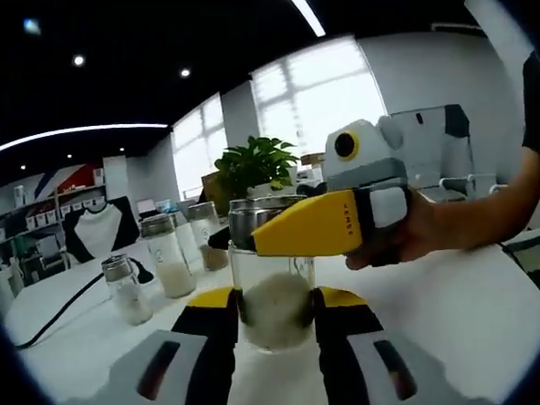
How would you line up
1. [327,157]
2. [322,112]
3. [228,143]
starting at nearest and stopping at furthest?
[327,157]
[322,112]
[228,143]

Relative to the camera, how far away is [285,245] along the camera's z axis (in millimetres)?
66

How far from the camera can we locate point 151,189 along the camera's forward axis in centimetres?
461.7

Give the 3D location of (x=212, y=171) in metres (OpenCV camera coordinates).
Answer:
(-1.047, -0.567, 3.321)

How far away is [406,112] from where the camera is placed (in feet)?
4.877

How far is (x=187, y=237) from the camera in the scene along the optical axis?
0.681 m

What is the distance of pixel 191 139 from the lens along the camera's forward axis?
3490 millimetres

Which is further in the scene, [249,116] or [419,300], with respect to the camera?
[249,116]

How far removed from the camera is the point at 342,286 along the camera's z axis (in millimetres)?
196

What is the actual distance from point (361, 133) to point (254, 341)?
0.175 meters

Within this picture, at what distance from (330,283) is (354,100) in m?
2.373

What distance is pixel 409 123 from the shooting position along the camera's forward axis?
1495 mm

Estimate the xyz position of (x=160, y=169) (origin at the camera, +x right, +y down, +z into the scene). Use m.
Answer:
(-2.777, -0.842, 4.218)

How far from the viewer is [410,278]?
161 millimetres

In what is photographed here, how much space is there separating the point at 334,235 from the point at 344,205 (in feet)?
0.044

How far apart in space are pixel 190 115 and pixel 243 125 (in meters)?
1.524

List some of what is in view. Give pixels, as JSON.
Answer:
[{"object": "white desk", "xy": [454, 306]}]

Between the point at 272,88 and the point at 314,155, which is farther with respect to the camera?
the point at 272,88
